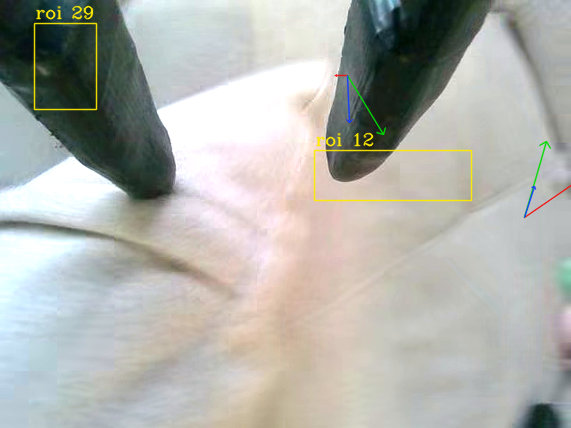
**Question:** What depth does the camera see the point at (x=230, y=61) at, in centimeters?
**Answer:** About 22.9 cm.

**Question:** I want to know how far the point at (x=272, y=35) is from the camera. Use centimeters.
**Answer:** That's 25.8 cm.

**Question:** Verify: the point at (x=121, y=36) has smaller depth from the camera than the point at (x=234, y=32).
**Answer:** Yes

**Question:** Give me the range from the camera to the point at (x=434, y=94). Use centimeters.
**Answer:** Estimated at 6.9 cm.

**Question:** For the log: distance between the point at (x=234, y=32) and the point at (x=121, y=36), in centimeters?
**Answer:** My estimate is 18.7 cm.

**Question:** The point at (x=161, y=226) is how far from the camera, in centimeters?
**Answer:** Estimated at 9.2 cm.

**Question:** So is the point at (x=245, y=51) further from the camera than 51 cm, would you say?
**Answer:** No

